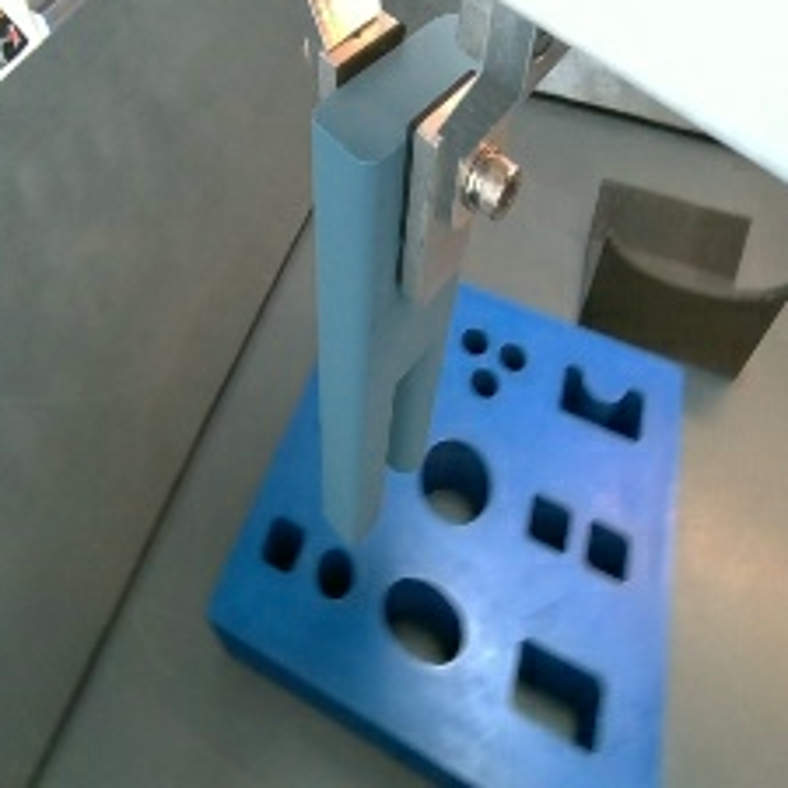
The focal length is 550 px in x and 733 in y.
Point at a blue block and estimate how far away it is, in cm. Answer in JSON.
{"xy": [523, 639], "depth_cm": 28.4}
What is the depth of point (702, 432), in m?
0.394
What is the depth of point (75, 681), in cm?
32.0
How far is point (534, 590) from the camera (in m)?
0.296
